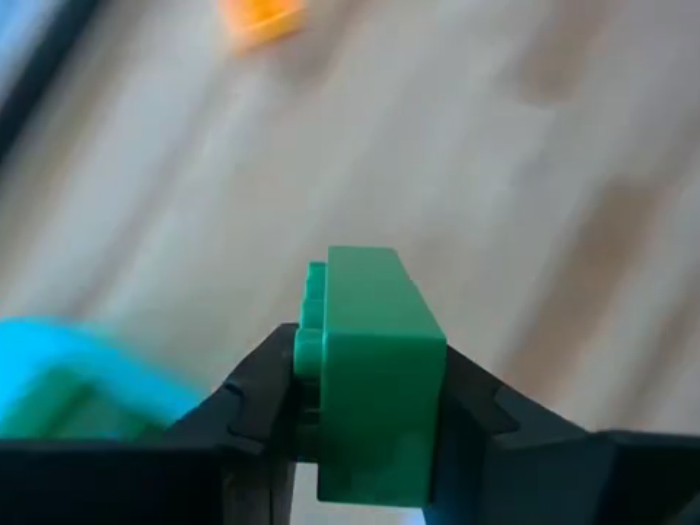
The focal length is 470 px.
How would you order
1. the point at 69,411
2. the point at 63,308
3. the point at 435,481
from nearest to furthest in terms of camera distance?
1. the point at 435,481
2. the point at 69,411
3. the point at 63,308

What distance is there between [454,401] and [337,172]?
0.769 ft

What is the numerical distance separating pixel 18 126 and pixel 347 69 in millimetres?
211

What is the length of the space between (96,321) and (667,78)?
0.383 m

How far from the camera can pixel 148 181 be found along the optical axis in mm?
285

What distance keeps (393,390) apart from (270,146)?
9.49 inches

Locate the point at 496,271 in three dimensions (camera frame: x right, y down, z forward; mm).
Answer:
(88, 6, 294)

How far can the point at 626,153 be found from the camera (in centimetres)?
30.3

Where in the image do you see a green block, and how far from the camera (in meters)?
(371,363), 0.075 meters

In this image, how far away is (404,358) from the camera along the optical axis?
7.5 centimetres

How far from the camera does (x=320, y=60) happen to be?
29.6 centimetres

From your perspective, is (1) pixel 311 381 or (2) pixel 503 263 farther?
(2) pixel 503 263

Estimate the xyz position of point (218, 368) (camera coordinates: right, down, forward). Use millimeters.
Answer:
(-80, 64, 280)

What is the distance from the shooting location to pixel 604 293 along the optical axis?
29.7 centimetres

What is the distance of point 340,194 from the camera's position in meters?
0.292

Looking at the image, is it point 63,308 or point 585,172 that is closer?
point 63,308

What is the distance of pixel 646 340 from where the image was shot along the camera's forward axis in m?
0.296

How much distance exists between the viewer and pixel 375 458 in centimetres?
7.7
